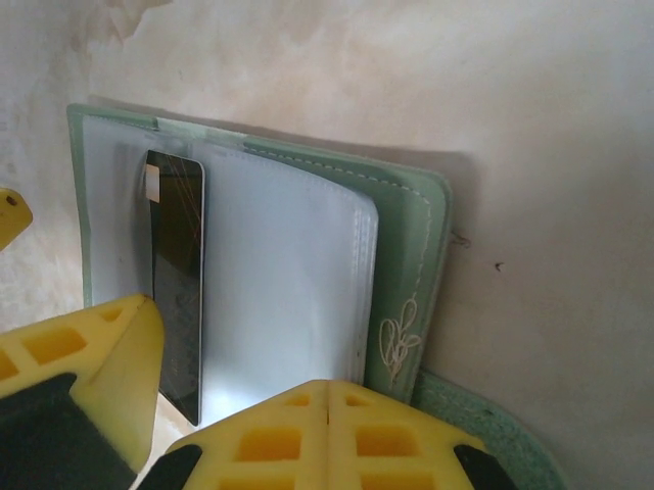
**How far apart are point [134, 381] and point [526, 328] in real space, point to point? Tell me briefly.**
Around 3.3 inches.

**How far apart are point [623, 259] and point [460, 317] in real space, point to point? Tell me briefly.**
Around 1.1 inches.

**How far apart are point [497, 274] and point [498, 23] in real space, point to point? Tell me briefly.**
Around 1.7 inches.

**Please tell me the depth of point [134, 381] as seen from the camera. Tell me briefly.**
Depth: 3.6 inches.

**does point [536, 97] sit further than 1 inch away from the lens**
Yep

